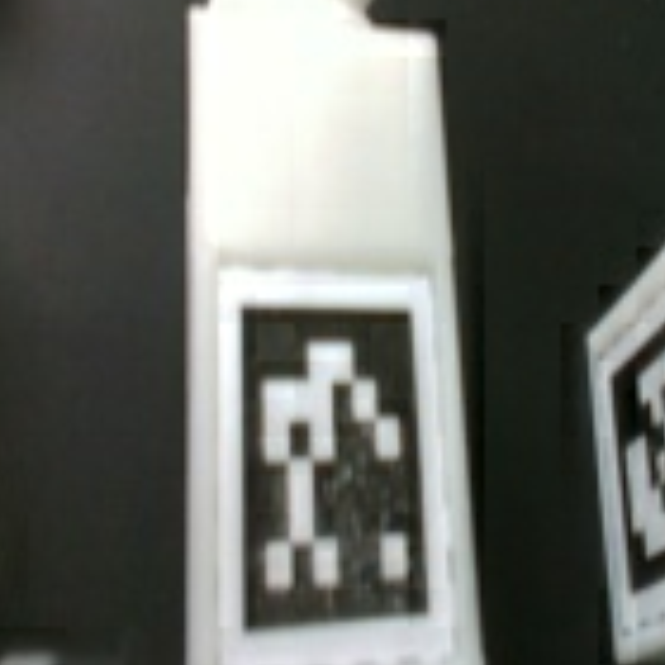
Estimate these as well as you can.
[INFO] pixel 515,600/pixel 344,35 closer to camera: Pixel 344,35.
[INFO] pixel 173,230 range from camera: 11.4 cm.
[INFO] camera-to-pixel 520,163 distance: 12.8 cm.
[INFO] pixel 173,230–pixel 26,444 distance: 2.6 cm.
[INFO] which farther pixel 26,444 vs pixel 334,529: Pixel 26,444.
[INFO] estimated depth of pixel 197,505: 7.9 cm.
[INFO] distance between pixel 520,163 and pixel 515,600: 4.2 cm.
